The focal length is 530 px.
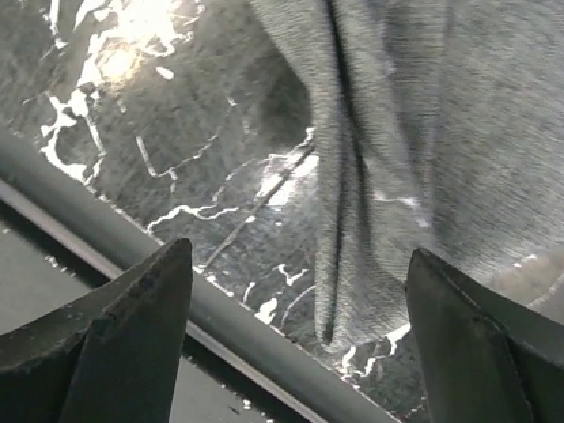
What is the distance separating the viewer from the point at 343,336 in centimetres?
20.9

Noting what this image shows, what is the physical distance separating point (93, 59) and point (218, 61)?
49 mm

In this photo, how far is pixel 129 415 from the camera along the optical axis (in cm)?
10.2

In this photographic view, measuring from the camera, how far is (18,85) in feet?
0.694

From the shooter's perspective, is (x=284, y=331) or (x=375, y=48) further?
(x=284, y=331)

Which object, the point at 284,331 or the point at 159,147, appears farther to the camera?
the point at 284,331

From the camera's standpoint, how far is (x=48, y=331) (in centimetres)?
9.0

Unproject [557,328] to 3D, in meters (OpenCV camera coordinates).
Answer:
(0.047, 0.020, 0.089)

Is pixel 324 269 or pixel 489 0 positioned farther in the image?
pixel 324 269

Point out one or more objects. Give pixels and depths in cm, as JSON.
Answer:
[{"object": "metal rail", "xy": [37, 191], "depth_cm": 23.5}]

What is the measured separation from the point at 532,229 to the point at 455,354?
0.101 m

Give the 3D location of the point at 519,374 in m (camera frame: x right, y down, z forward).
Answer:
(0.033, 0.023, 0.074)

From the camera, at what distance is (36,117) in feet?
0.710

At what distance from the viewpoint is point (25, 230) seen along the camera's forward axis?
0.244 meters

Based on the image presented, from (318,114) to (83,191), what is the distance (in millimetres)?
111

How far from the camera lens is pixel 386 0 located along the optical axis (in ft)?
0.547

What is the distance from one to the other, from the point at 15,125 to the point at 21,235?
2.09 inches

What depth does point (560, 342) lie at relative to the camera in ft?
0.269
